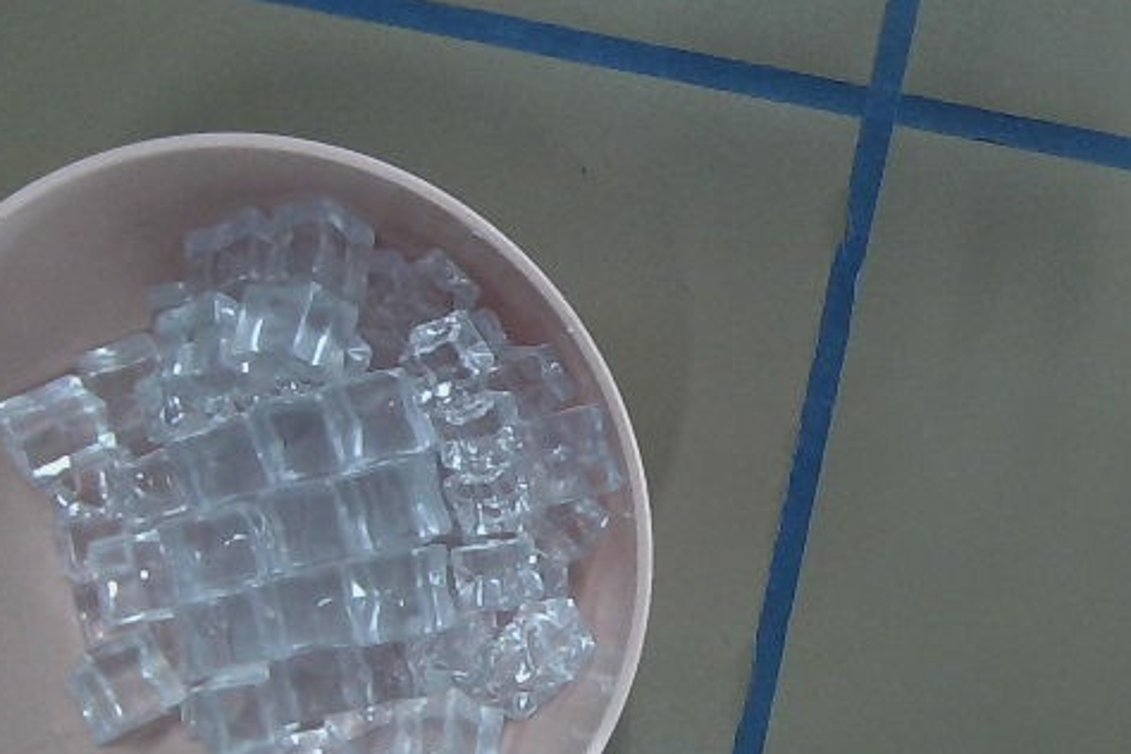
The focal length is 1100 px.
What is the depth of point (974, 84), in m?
0.354
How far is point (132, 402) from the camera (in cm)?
31.8
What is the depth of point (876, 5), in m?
0.353
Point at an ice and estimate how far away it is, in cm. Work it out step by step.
Position in the image: (125, 685)
Endpoints: (80, 707), (166, 661)
Apparent span = sqrt((166 - 80)^2 + (707 - 661)^2) = 98 px
Physical span ≈ 2.9 cm
Distance from the camera = focal length * physical span / apparent span = 1100 * 2.9 / 98 = 32.6 cm
